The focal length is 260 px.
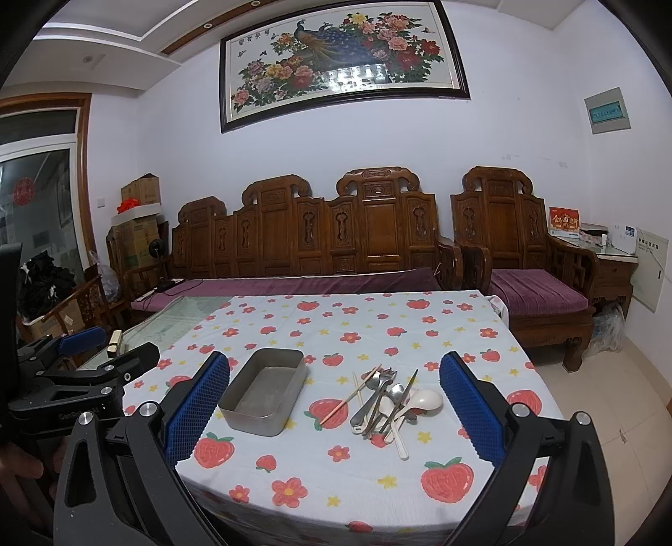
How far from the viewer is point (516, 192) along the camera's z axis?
4.223 feet

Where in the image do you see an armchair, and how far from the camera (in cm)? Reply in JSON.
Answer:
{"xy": [525, 261], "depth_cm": 131.5}

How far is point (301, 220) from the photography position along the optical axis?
65.38 inches

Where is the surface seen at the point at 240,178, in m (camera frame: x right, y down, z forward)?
(-0.700, -0.782, 1.726)

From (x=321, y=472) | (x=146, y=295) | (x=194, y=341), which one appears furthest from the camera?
(x=146, y=295)

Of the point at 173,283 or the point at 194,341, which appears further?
the point at 173,283

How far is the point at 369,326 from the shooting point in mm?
732

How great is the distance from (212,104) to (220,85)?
18.5 cm

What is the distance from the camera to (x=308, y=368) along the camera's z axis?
22.75 inches

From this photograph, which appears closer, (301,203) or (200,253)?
(301,203)

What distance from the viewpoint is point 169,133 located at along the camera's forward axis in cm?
172.2

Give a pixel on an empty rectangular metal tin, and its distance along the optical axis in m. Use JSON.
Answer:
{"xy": [263, 393], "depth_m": 0.499}

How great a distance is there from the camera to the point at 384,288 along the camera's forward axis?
1.31 metres

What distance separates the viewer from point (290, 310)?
2.961 feet

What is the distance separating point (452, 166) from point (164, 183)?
93.63 inches

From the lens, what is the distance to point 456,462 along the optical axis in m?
0.29

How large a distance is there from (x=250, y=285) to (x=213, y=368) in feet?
5.07

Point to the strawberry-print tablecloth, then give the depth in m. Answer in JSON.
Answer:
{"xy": [378, 319], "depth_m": 0.769}

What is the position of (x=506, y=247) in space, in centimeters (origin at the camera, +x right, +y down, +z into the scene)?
(108.5, -22.6, 136.4)

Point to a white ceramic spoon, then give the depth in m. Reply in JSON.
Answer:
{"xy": [422, 399], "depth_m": 0.398}

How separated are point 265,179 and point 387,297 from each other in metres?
1.29
